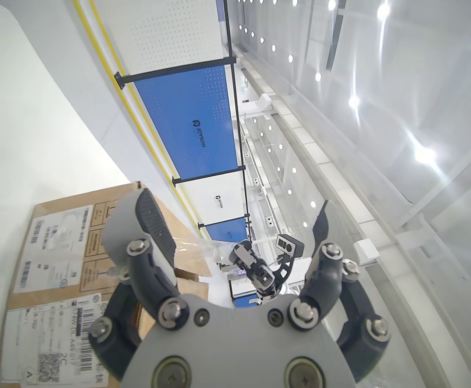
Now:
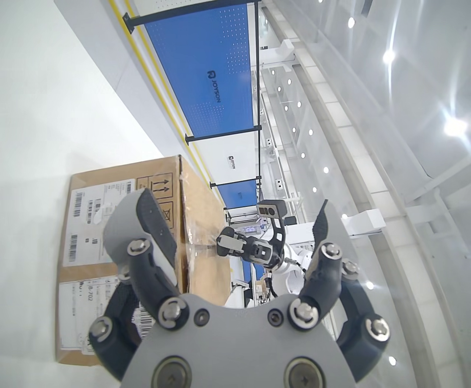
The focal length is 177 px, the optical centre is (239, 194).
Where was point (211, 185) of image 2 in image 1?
[199, 226]
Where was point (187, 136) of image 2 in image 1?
[174, 179]
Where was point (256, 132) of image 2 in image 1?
[240, 172]
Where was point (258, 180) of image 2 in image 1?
[247, 218]
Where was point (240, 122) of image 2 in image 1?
[225, 164]
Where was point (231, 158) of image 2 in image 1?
[218, 197]
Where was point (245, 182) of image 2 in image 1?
[233, 220]
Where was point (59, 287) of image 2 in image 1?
[7, 315]
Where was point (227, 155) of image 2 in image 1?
[214, 194]
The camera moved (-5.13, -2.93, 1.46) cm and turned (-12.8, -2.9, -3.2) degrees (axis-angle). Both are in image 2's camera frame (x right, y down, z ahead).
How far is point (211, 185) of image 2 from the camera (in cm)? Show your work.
In image 1: (199, 226)
Lens distortion: small
Without the rotation = (199, 226) rotated by (12.8, 2.9, 3.2) degrees = (208, 184)
Parallax in x = 208 − 211 = -3 px, too small to triangulate
Depth ≈ 398.1 cm
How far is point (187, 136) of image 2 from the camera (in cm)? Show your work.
In image 1: (174, 179)
Lens distortion: small
Without the rotation = (174, 179) rotated by (12.8, 2.9, 3.2) degrees = (183, 135)
Parallax in x = 183 − 187 = -4 px, too small to triangulate
Depth ≈ 274.5 cm
